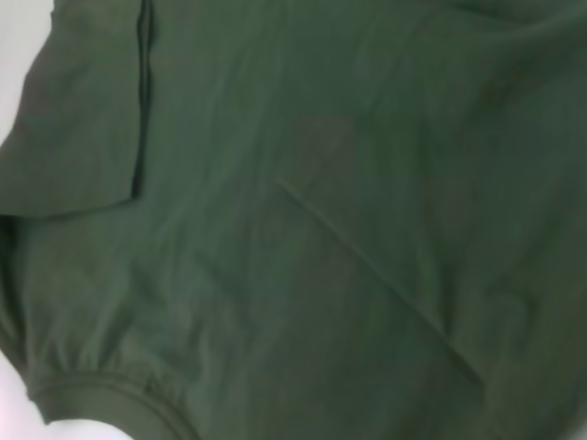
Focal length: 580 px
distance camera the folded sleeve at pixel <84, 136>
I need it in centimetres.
43.3

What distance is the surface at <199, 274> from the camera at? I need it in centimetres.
32.0

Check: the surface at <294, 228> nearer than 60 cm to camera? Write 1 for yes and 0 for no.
1

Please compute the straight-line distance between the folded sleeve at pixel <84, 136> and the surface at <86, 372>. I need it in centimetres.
17.3

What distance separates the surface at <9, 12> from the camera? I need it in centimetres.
60.5

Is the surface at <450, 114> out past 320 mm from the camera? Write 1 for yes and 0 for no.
0

